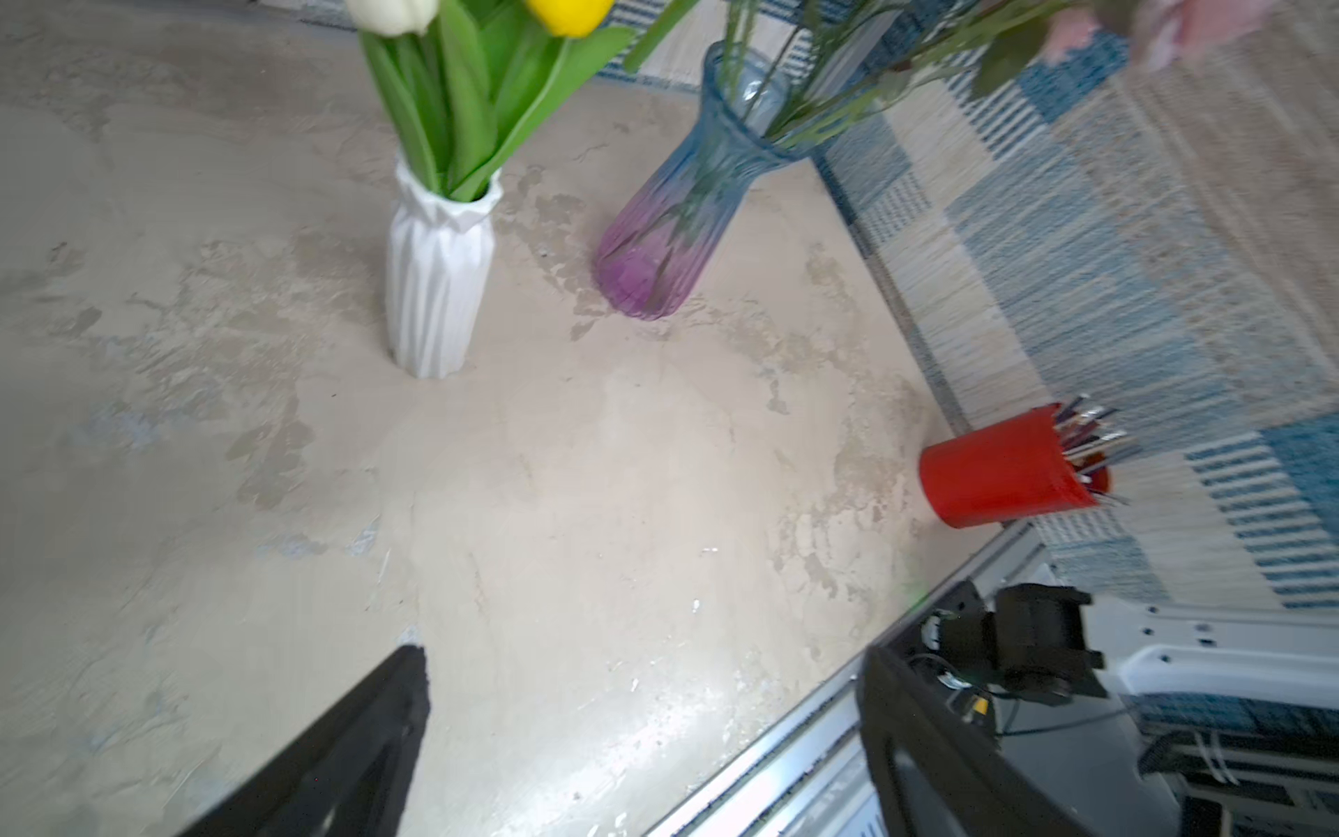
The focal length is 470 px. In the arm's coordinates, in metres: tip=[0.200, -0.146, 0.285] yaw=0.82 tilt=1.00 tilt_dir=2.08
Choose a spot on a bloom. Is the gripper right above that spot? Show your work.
Bloom: at (1071, 30)
Going straight down, the gripper lands at: (478, 659)
Gap right in the picture ≈ 0.240 m
Gap up in the picture ≈ 0.299 m
Picture right, in the arm's axes = (cos(yaw), sin(yaw)) = (cos(0.82), sin(0.82)) = (0.682, 0.731)
Picture up, in the arm's axes = (-sin(yaw), cos(yaw)) = (-0.731, 0.682)
Move = gap right * picture right + gap up * picture up = 0.240 * (0.682, 0.731) + 0.299 * (-0.731, 0.682) = (-0.055, 0.379) m
New position = tip + move = (0.200, -0.146) + (-0.055, 0.379) = (0.145, 0.233) m
Distance to move = sqrt((-0.055)^2 + 0.379^2) = 0.383 m
Lined up (within 0.02 m)? 0.383 >= 0.02, so no
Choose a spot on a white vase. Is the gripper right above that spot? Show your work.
White vase: at (439, 248)
Going straight down, the gripper lands at: (478, 659)
Gap right in the picture ≈ -0.066 m
Gap up in the picture ≈ 0.193 m
Picture right, in the arm's axes = (cos(yaw), sin(yaw)) = (cos(0.82), sin(0.82)) = (0.682, 0.731)
Picture up, in the arm's axes = (-sin(yaw), cos(yaw)) = (-0.731, 0.682)
Move = gap right * picture right + gap up * picture up = -0.066 * (0.682, 0.731) + 0.193 * (-0.731, 0.682) = (-0.186, 0.083) m
New position = tip + move = (0.200, -0.146) + (-0.186, 0.083) = (0.014, -0.063) m
Distance to move = sqrt((-0.186)^2 + 0.083^2) = 0.204 m
Lined up (within 0.02 m)? 0.204 >= 0.02, so no
